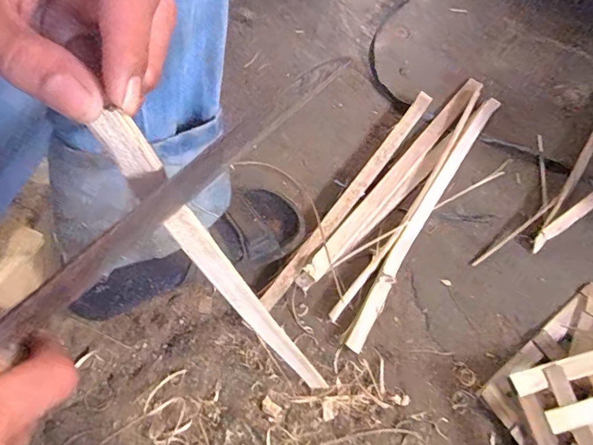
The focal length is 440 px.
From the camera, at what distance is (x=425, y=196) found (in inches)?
23.00

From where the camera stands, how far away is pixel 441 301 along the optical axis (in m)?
0.545

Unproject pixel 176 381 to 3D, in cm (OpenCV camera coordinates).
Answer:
(-13.5, 17.9, 49.1)

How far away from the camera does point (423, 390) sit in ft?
1.639

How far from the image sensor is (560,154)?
2.083ft

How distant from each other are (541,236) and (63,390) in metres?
0.572

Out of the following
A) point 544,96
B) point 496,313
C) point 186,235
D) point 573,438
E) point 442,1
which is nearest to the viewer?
point 186,235

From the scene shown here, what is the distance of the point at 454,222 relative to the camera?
0.579 m

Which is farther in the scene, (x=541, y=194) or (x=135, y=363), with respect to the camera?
(x=541, y=194)

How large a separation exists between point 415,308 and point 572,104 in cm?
42.1

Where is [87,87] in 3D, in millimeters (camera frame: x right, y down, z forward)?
(-73, -48, 154)

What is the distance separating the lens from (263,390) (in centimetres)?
49.0

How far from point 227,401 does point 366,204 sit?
29.6 cm

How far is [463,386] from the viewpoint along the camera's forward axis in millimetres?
502

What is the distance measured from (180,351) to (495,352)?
14.64 inches

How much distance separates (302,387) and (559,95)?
0.582 metres

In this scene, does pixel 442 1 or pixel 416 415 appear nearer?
pixel 416 415

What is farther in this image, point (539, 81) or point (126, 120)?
point (539, 81)

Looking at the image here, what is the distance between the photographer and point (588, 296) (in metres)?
0.552

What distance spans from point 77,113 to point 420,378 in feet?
1.533

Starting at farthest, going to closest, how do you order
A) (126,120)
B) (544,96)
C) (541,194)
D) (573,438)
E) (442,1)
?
(442,1) → (544,96) → (541,194) → (573,438) → (126,120)

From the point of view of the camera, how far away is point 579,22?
2.454ft

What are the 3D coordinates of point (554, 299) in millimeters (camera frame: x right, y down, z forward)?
(324, 97, 549)
